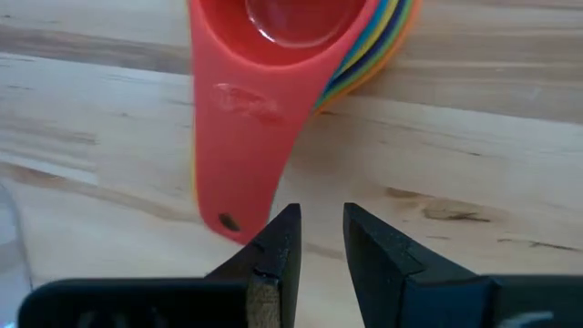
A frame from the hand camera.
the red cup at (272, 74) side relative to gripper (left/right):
left
